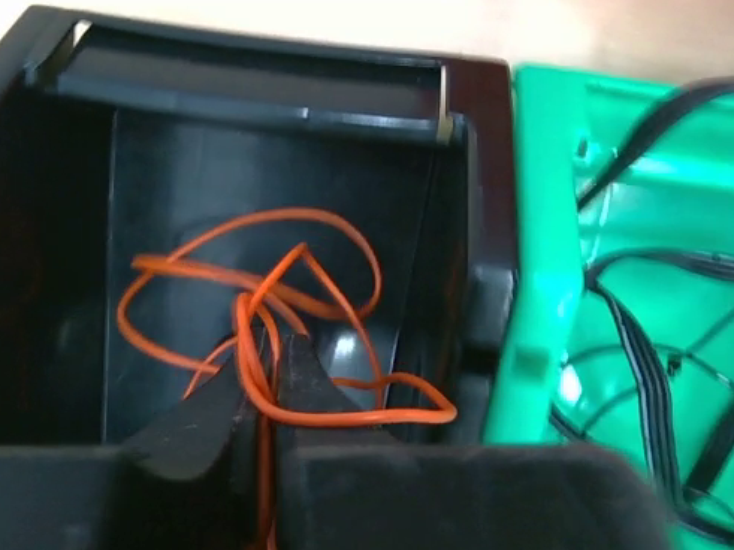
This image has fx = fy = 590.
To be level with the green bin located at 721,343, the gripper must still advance 1.3cm.
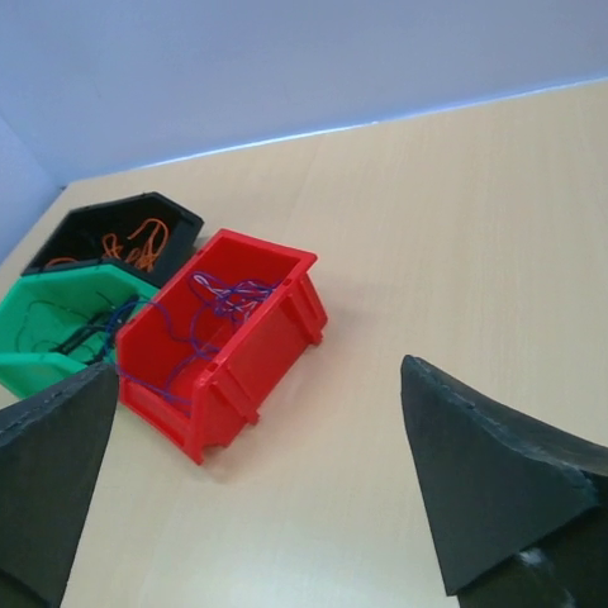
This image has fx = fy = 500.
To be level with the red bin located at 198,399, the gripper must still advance 9.9cm.
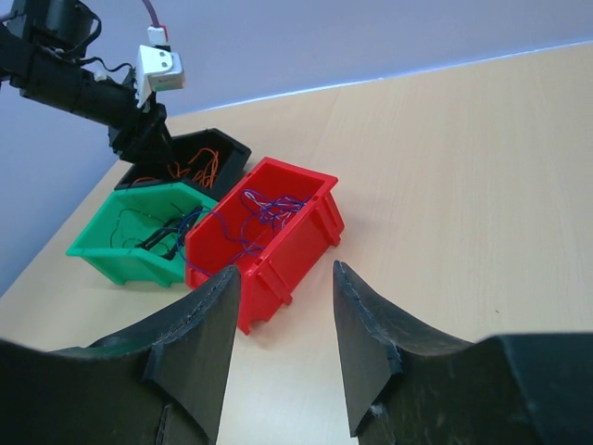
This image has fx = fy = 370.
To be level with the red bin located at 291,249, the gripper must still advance 14.4cm.
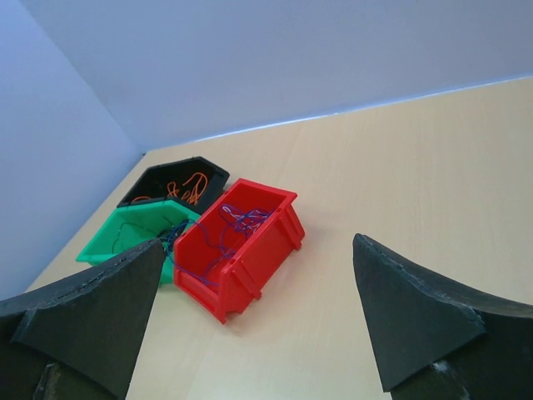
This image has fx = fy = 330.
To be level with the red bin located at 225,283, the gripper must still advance 9.3cm.
